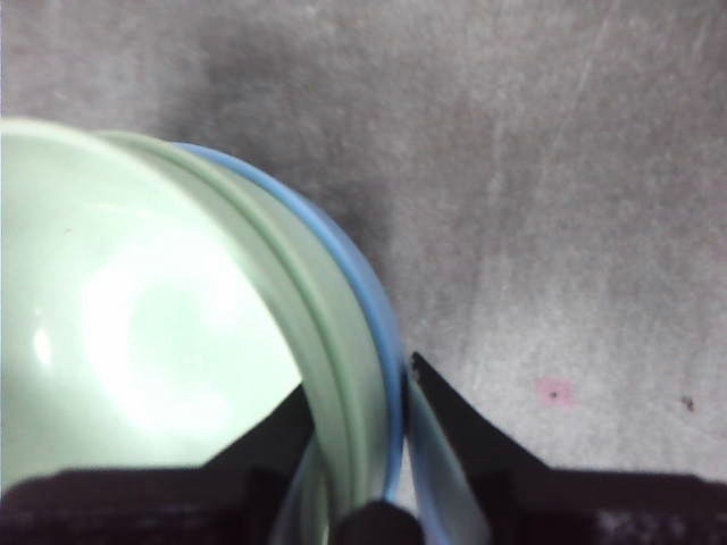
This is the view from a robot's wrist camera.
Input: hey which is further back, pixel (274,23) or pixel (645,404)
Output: Pixel (274,23) is more distant.
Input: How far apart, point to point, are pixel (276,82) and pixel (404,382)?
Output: Roughly 0.120 m.
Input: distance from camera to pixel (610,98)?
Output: 0.151 m.
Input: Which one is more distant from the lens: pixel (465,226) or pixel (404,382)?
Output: Pixel (465,226), by depth.
